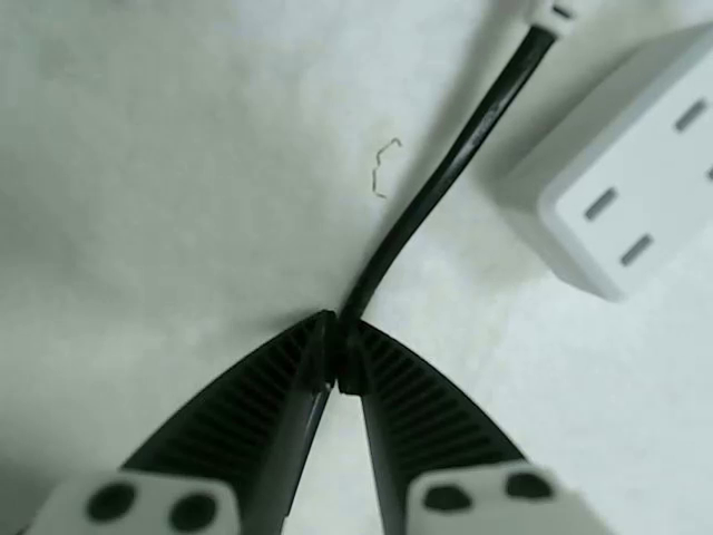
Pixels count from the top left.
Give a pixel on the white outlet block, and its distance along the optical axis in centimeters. [635, 201], 8.7 centimetres
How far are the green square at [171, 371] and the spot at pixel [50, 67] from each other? green square not visible
